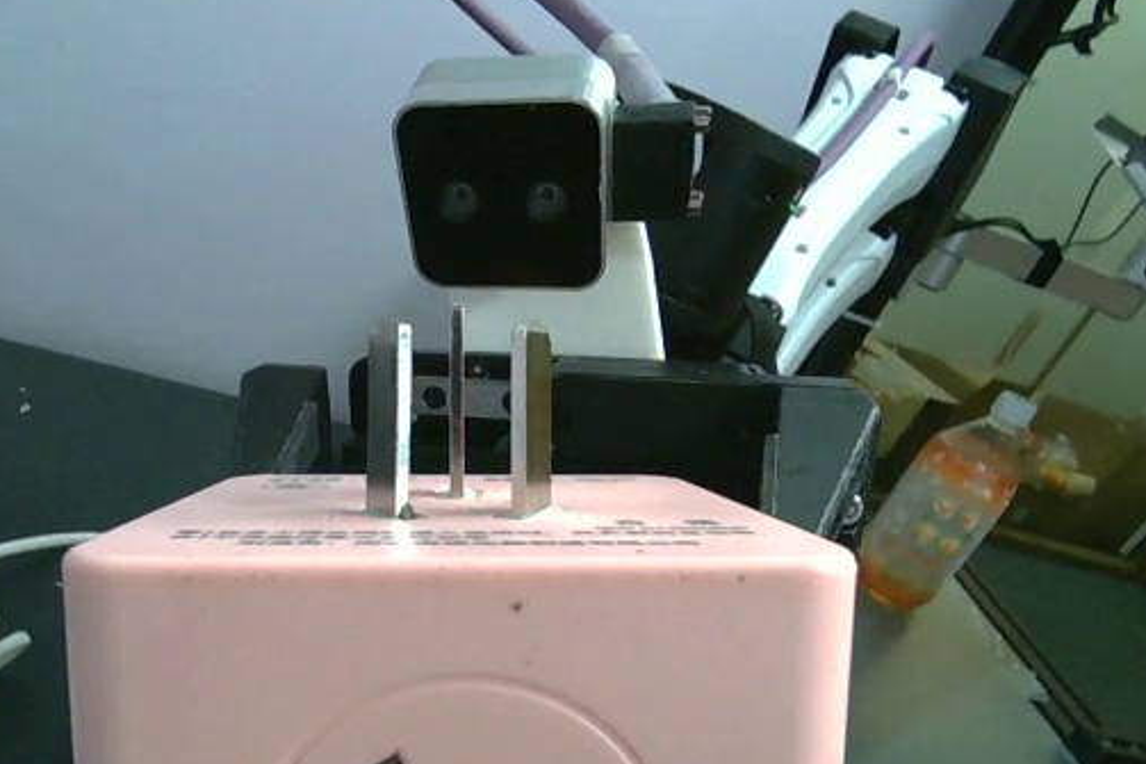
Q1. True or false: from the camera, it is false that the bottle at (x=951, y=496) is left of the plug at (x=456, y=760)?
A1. true

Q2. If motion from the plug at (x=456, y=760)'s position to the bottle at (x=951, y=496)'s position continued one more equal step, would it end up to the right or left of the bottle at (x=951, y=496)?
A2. right

